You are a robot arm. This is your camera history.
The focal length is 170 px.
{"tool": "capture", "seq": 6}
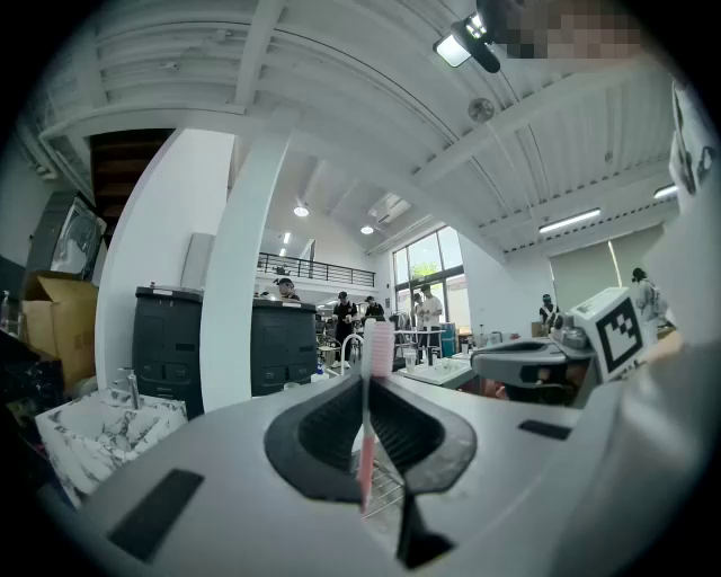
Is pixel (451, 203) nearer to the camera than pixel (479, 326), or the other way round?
pixel (451, 203)
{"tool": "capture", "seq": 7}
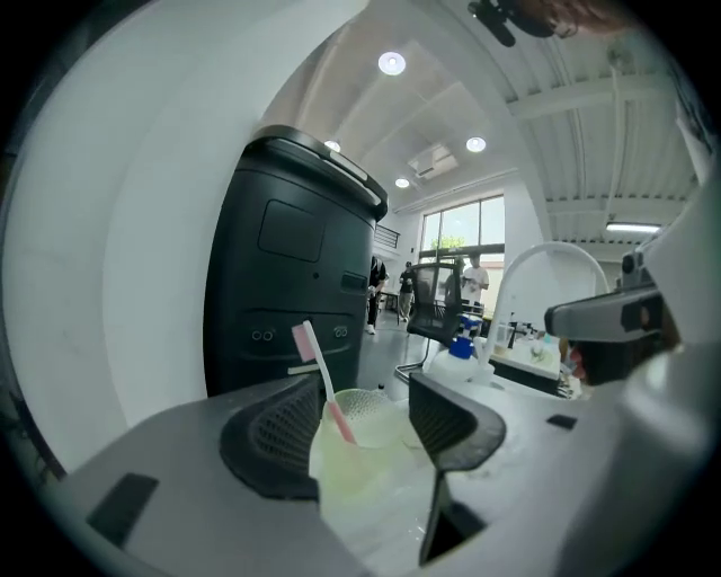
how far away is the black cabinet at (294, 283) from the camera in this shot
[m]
roughly 0.40m
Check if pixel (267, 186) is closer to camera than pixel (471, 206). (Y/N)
Y
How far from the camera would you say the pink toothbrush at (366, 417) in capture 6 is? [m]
roughly 0.10m
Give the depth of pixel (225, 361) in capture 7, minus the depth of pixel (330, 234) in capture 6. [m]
-6.36m
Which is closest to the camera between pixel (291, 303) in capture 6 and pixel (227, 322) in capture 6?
pixel (227, 322) in capture 6
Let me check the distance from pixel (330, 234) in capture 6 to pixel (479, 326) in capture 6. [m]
roughly 6.12m
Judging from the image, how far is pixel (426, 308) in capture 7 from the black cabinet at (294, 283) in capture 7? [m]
roughly 1.28m
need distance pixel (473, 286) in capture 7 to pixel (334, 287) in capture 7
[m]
roughly 2.57m
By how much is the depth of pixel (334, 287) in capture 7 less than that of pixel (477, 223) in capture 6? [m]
2.22m
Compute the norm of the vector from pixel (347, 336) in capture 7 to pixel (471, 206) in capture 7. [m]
roughly 6.14m
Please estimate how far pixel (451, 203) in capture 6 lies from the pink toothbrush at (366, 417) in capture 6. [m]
roughly 2.80m
